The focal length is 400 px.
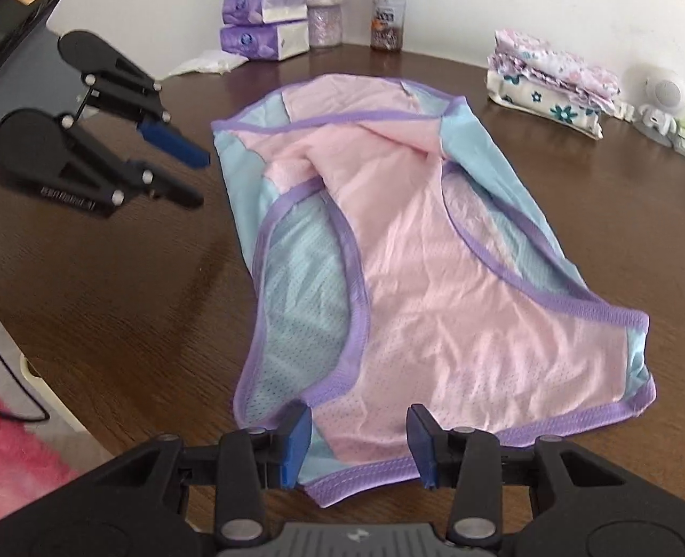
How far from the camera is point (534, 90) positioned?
44.7 cm

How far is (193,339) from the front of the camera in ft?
0.70

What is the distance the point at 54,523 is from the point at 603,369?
24.1cm

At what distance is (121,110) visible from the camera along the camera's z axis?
214mm

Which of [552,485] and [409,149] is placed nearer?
[552,485]

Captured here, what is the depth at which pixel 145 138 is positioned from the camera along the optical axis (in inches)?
9.02

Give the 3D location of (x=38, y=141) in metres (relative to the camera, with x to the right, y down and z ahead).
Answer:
(-0.161, -0.077, 0.157)

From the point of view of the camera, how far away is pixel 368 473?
0.512ft

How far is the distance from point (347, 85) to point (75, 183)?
42.0 centimetres

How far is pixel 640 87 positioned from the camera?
20.08 inches

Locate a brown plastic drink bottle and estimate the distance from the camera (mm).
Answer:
(389,4), 622 mm

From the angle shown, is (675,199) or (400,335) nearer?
(400,335)

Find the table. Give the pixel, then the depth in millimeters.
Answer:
(120,286), 245 millimeters

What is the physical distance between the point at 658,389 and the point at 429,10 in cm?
75.3

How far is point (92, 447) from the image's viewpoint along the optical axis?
0.565 ft

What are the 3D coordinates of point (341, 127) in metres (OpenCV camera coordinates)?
(-0.002, -0.156, 0.390)

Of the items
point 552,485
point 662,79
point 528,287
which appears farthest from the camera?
point 662,79

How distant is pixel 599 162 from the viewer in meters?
0.39

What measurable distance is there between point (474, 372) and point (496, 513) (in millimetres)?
143
